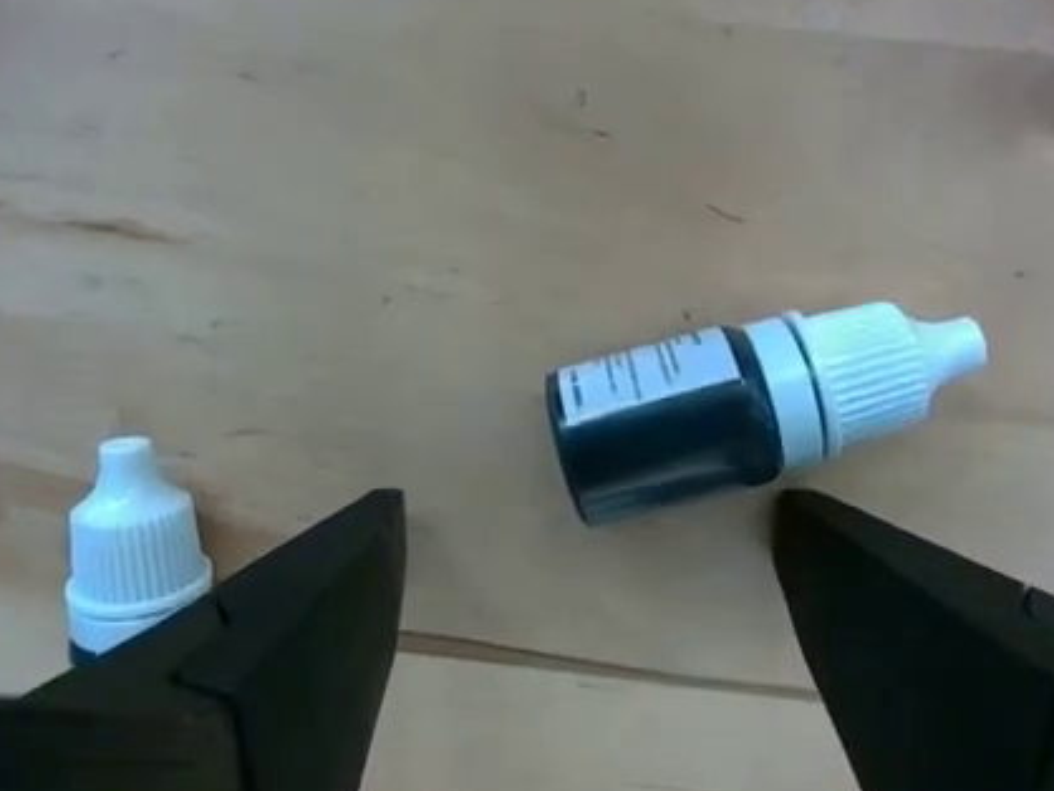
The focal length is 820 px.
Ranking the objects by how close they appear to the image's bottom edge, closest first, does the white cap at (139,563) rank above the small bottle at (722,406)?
yes
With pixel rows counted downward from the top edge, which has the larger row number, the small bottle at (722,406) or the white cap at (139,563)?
the white cap
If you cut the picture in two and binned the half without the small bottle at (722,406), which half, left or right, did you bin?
left
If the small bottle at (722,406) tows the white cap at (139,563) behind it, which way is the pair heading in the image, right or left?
right
